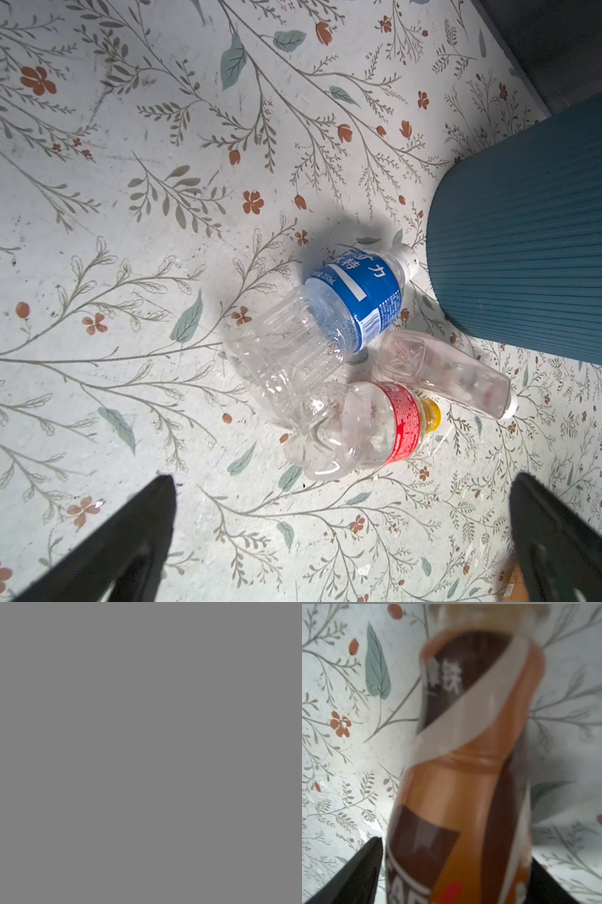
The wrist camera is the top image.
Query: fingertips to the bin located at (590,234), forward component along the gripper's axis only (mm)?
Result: approx. 152 millimetres
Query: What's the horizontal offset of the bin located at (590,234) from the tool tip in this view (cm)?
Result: right 16.5 centimetres
